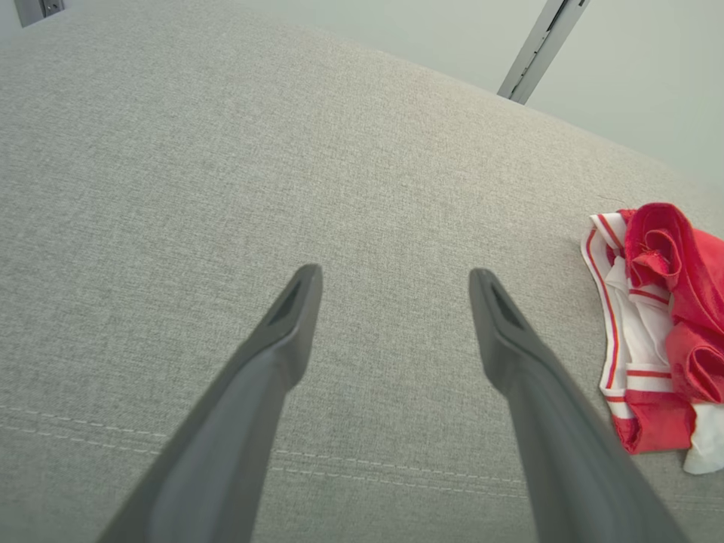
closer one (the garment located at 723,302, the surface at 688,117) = garment located at 723,302
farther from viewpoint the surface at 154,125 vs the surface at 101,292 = surface at 154,125
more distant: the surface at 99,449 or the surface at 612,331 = surface at 612,331
